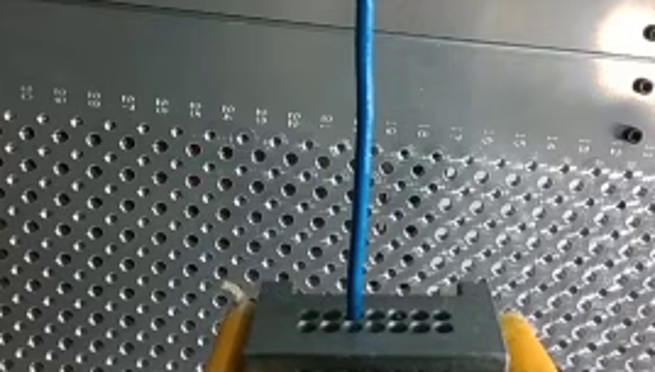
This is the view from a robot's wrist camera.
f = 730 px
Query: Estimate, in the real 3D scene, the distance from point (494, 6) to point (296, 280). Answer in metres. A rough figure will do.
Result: 0.21 m
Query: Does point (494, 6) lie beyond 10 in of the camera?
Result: yes
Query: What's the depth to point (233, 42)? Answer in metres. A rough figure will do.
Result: 0.44 m
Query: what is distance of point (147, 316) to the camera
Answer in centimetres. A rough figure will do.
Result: 49 cm
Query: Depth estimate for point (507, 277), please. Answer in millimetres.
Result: 473 mm
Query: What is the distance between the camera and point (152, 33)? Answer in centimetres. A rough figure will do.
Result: 44 cm
